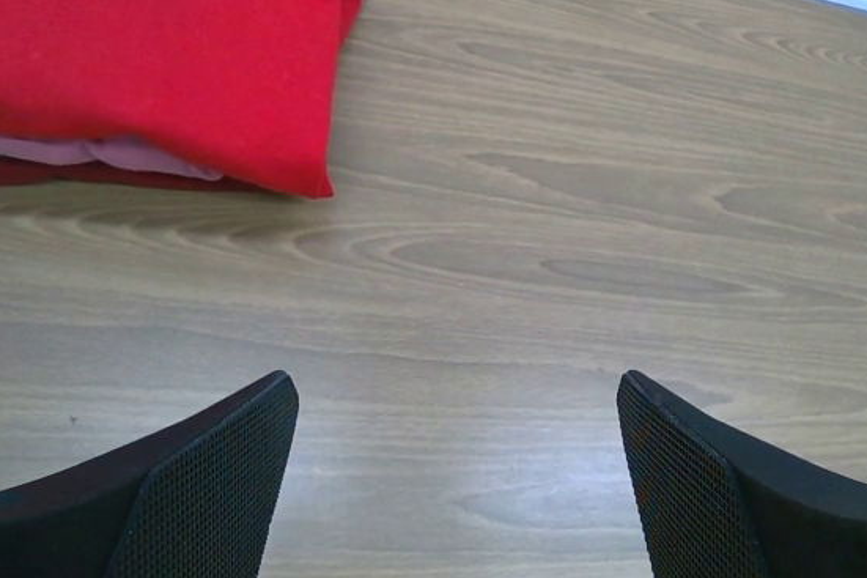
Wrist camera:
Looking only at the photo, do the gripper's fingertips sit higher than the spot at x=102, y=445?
Yes.
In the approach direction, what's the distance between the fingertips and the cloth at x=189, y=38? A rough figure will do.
Looks like 8 inches.
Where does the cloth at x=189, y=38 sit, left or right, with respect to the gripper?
My answer: left.
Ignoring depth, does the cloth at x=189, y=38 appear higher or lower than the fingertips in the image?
The cloth at x=189, y=38 is higher in the image.
